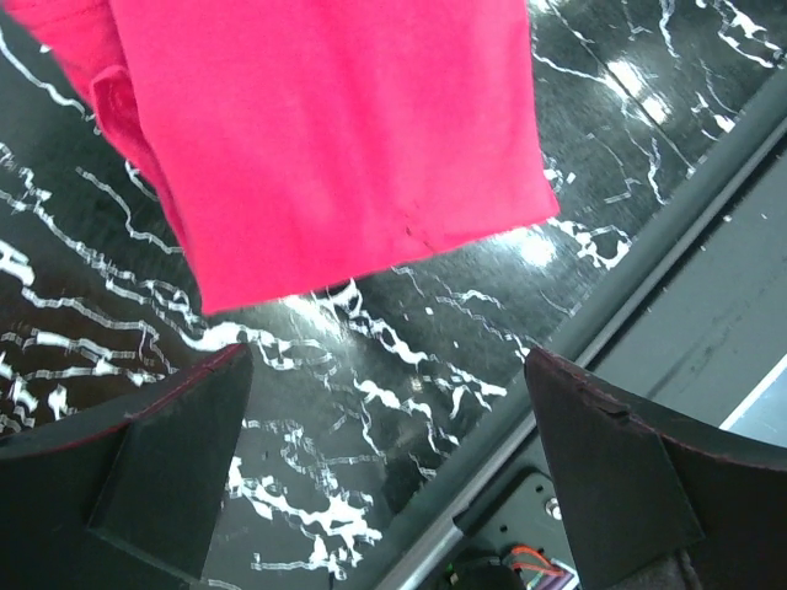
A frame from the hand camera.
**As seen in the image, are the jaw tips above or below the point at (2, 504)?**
The jaw tips appear above the point at (2, 504) in the image.

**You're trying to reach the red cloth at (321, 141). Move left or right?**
My answer: left.

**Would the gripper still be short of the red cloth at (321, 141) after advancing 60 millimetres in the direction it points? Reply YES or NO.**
YES

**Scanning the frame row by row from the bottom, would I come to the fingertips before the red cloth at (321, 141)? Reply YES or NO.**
YES.

